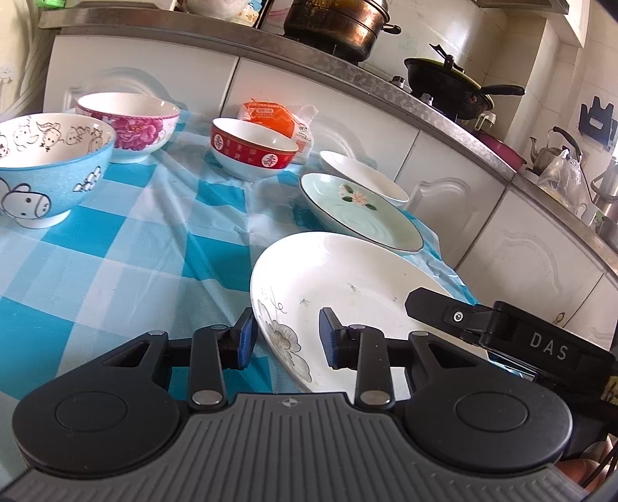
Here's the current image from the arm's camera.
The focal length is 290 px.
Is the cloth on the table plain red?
No, it isn't.

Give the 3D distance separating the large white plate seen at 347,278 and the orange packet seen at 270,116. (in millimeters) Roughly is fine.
The estimated distance from the orange packet seen at 270,116 to the large white plate seen at 347,278 is 310 millimeters.

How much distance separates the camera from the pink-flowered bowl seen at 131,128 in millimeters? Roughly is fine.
Along the camera's viewing axis, the pink-flowered bowl seen at 131,128 is 221 millimeters out.

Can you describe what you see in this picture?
Your black gripper is at a white flower-patterned plate on a blue and white checked tablecloth, with bowls and dishes behind it and a kitchen counter holding cookware in the background.

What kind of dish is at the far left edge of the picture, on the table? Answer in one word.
Bowl

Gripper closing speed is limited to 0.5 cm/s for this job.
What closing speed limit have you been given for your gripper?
My gripper closing speed is limited to 0.5 cm/s.

